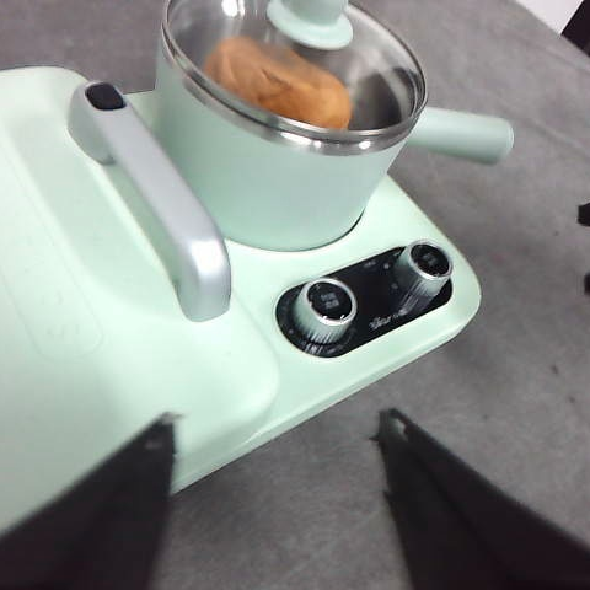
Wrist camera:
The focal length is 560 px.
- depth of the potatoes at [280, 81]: 31.5 cm
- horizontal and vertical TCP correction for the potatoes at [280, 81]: 0.0 cm left; 7.4 cm up
